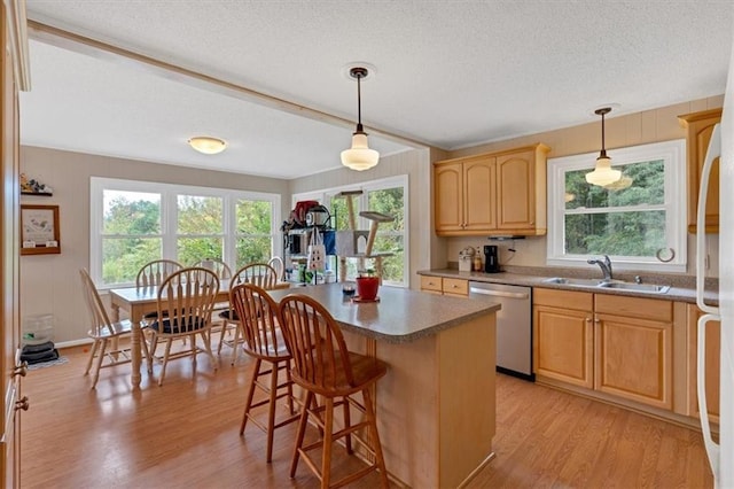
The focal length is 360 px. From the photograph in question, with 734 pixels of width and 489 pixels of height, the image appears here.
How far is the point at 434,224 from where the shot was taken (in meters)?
4.19

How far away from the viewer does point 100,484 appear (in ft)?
6.12

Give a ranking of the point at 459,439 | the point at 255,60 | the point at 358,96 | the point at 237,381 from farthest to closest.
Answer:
the point at 237,381 > the point at 358,96 > the point at 255,60 > the point at 459,439

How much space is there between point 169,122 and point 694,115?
4.20 meters

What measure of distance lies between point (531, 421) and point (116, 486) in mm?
2490

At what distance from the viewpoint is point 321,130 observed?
3705 mm

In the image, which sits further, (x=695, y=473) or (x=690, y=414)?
(x=690, y=414)

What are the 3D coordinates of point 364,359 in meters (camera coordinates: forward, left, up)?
(1.93, 0.02, -0.61)

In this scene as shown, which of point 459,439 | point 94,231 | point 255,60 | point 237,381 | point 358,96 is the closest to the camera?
point 459,439

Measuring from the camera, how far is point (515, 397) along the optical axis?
285 cm

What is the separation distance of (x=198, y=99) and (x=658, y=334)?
3.77 m

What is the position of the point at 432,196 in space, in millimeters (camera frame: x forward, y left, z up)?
(4176, -759, 548)

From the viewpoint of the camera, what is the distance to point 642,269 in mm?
3021

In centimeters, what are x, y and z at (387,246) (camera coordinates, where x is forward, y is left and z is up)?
(479, -26, -2)

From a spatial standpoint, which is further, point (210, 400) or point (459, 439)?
point (210, 400)

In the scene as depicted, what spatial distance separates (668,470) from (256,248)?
17.9 ft

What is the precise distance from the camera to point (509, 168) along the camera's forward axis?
11.6ft

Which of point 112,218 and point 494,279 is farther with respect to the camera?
point 112,218

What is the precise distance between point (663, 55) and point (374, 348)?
2410 millimetres

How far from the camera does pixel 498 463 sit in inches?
80.4

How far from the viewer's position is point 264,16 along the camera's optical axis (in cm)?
177

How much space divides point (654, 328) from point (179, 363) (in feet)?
13.5

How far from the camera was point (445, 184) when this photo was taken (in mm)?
4078
